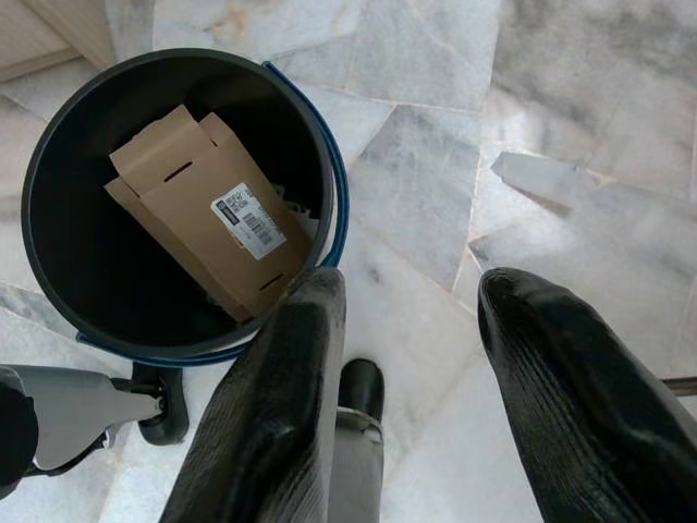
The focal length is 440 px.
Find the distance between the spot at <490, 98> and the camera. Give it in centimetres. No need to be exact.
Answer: About 69 centimetres.
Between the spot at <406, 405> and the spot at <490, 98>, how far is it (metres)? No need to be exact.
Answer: About 0.49 metres.
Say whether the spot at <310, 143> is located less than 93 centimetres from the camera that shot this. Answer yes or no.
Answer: Yes.
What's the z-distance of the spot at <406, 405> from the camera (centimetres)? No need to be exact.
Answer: About 64 centimetres.
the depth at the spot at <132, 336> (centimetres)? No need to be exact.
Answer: About 43 centimetres.
